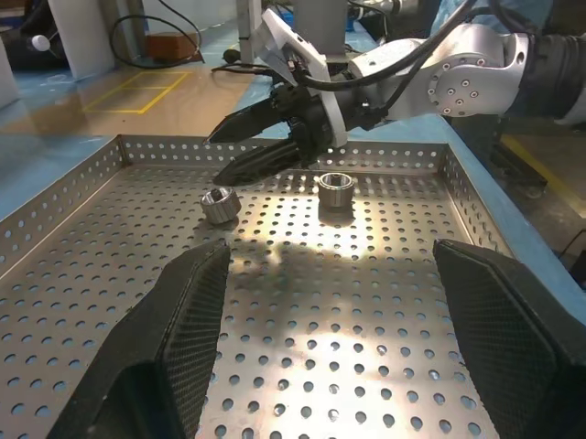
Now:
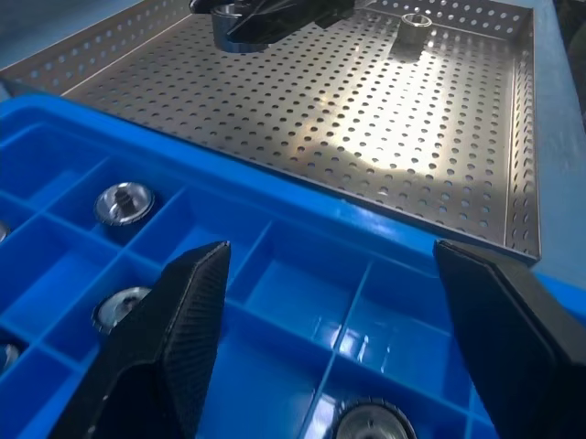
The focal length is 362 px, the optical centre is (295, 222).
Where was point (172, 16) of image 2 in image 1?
[24, 243]
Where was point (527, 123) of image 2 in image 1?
hidden
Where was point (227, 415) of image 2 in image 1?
out of view
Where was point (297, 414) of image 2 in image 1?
out of view
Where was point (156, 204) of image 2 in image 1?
out of view
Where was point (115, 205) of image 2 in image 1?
out of view
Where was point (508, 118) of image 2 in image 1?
hidden
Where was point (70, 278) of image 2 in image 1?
out of view
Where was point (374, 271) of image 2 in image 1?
out of view
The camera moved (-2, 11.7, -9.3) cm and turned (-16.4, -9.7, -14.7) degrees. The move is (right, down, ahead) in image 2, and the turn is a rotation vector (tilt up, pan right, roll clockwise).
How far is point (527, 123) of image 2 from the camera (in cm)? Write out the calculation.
Same point in image 1: hidden, so can't triangulate
Depth ≈ 28.7 cm
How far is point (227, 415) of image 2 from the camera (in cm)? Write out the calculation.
Same point in image 1: out of view, so can't triangulate
Depth ≈ 16.1 cm
